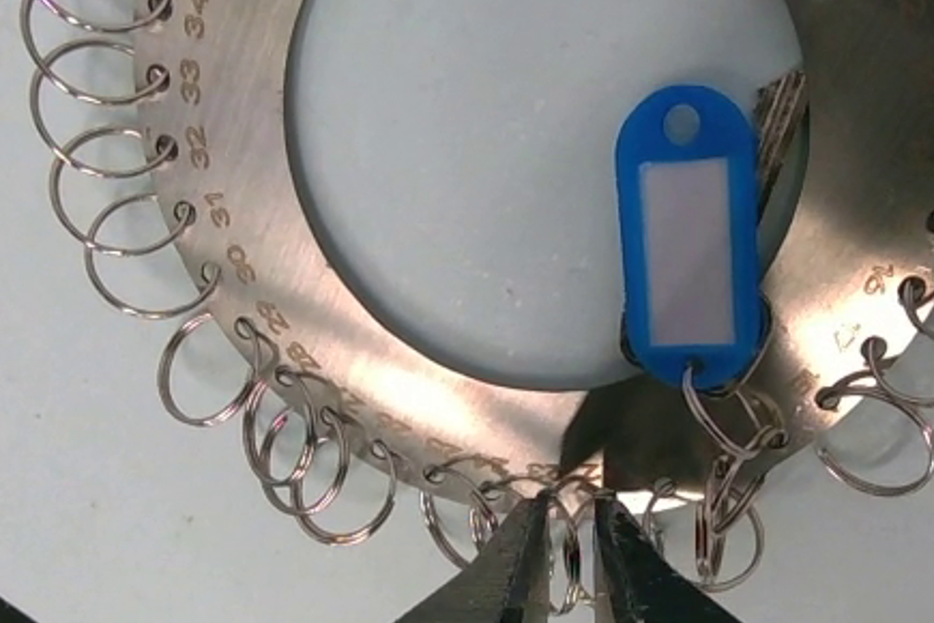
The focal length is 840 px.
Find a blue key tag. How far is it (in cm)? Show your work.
Pixel: (688, 142)
Endpoints: (684, 86), (695, 387)
Span in pixels = √((695 − 684)² + (387 − 86)²) = 301 px
Real span ≈ 4.8 cm
Depth = focal length × real span ÷ span in pixels = 840 × 4.8 ÷ 301 = 13.4 cm
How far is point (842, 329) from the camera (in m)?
0.141
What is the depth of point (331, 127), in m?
0.144
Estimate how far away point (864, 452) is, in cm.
15.5
